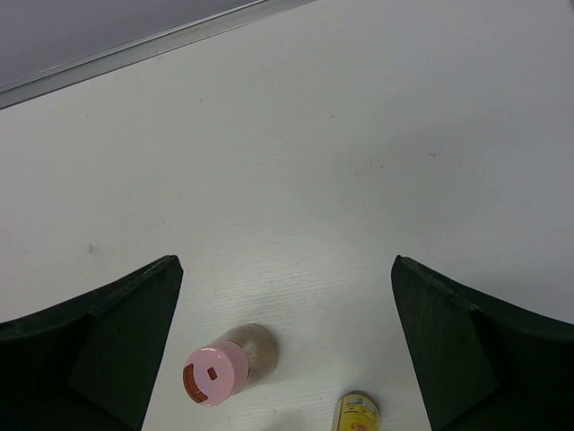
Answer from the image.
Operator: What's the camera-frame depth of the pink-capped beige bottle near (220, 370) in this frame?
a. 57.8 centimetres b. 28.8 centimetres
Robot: b.
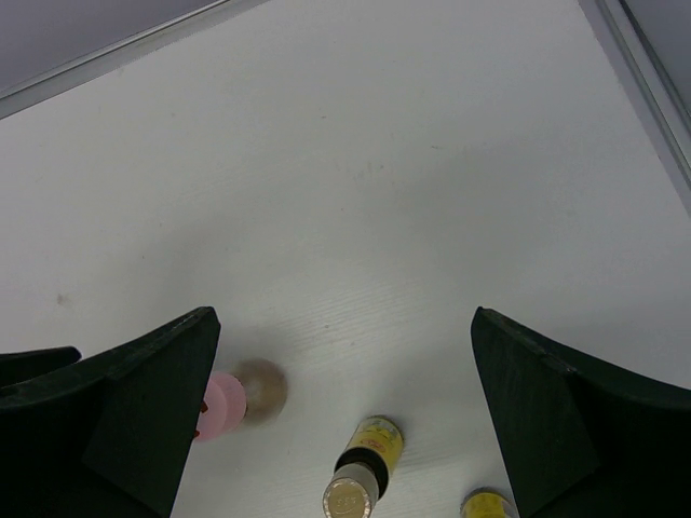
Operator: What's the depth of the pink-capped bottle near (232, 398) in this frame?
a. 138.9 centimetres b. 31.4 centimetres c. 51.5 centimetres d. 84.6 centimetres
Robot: b.
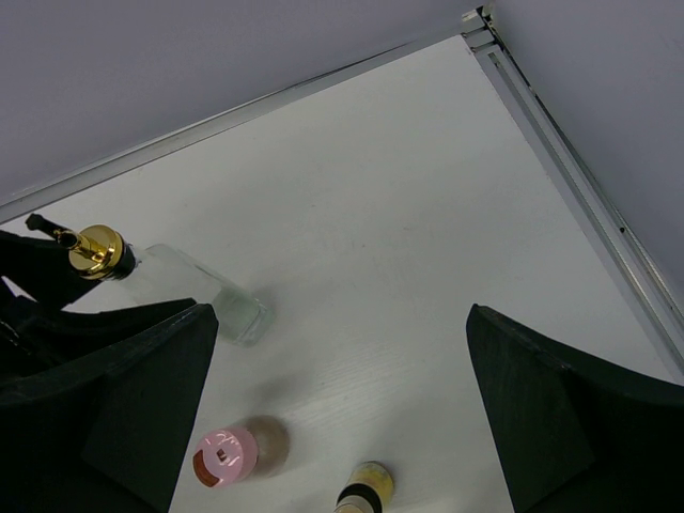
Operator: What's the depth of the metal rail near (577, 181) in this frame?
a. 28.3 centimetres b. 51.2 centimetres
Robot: b.
